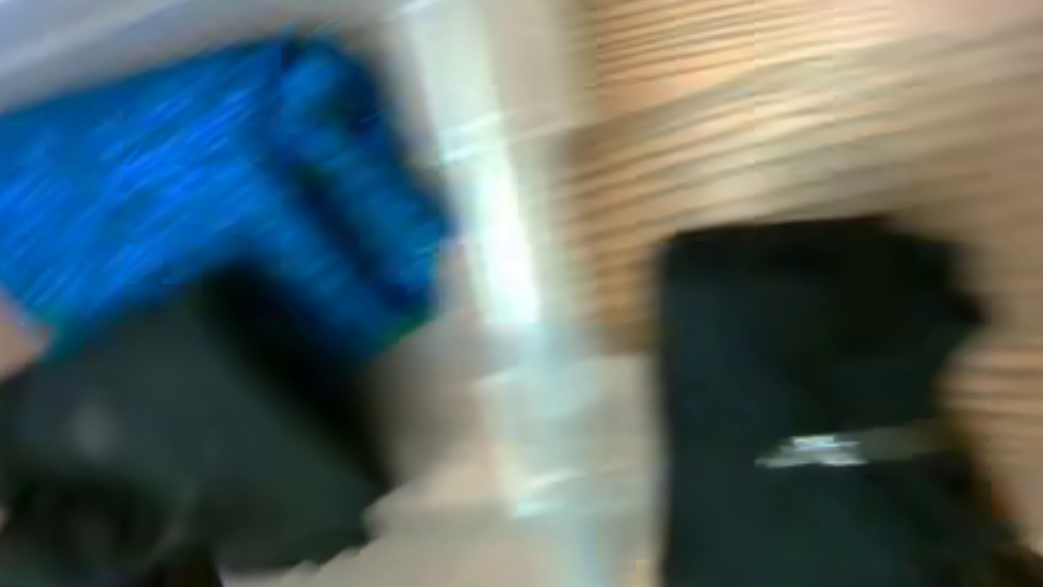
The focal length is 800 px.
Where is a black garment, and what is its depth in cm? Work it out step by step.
Position in the image: (819, 316)
Edges: (670, 454), (956, 451)
Apparent size = sqrt((956 - 670)^2 + (454 - 451)^2) = 286 px
True size ≈ 10.8 cm
Distance from the camera = focal length * true size / apparent size = 800 * 10.8 / 286 = 30.2 cm
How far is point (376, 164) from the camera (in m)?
0.349
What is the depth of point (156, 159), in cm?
33.3
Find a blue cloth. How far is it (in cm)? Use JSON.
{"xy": [215, 166], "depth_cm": 33.0}
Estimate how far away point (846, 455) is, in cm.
28.9
